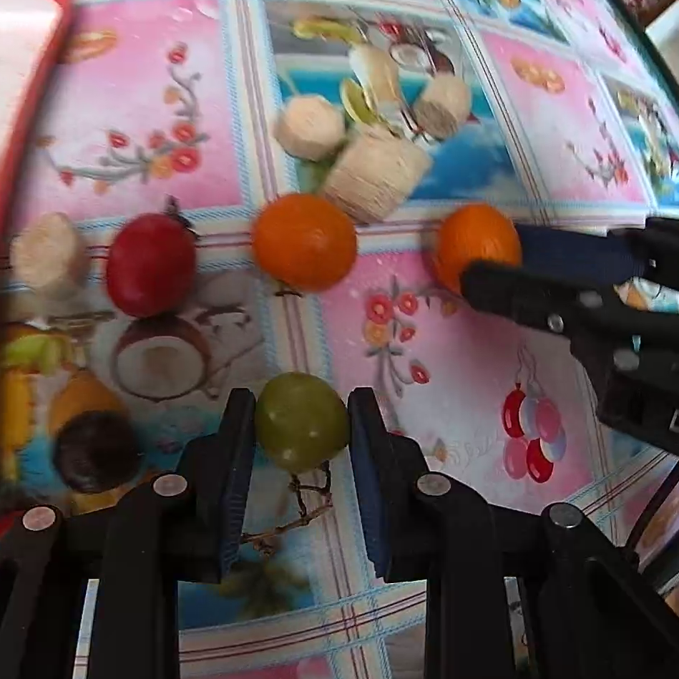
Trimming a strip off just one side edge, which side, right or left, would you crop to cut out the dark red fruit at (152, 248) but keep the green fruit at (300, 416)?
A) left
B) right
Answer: A
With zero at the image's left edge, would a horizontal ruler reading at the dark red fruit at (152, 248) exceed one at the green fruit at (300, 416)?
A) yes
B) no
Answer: B
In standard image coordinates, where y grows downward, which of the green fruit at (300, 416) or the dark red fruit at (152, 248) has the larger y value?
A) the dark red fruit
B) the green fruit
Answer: B
